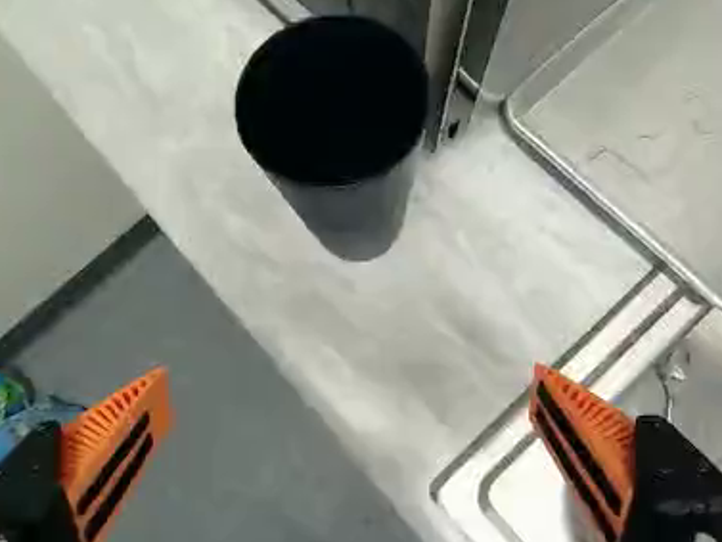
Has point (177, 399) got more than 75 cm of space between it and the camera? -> Yes
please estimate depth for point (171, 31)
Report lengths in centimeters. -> Roughly 41.7 cm from the viewpoint.
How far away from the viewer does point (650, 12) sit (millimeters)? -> It's about 387 mm away.
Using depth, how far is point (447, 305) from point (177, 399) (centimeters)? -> Just about 103.5 cm.
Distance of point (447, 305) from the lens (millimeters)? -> It's roughly 350 mm from the lens.
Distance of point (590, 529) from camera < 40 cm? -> Yes
